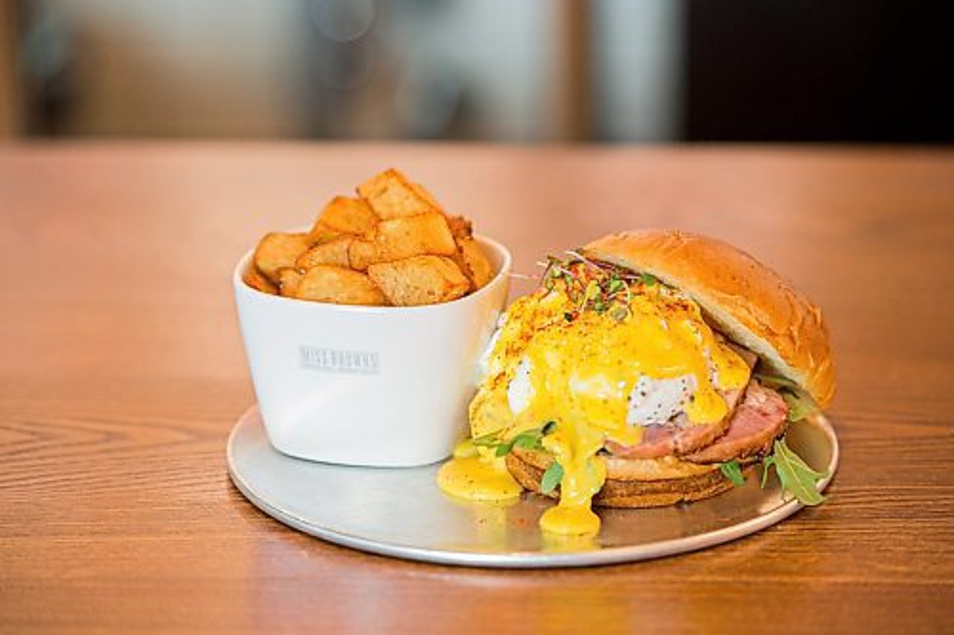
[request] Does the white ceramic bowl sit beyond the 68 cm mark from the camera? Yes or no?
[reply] Yes.
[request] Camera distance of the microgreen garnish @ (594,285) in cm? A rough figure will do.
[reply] 101 cm.
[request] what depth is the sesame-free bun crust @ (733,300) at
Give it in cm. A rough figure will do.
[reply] 101 cm.
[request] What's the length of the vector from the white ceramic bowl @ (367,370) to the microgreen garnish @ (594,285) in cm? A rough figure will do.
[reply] 10 cm.
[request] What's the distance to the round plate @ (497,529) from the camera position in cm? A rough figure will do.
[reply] 98 cm.
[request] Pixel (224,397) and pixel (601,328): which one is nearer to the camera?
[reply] Pixel (601,328).
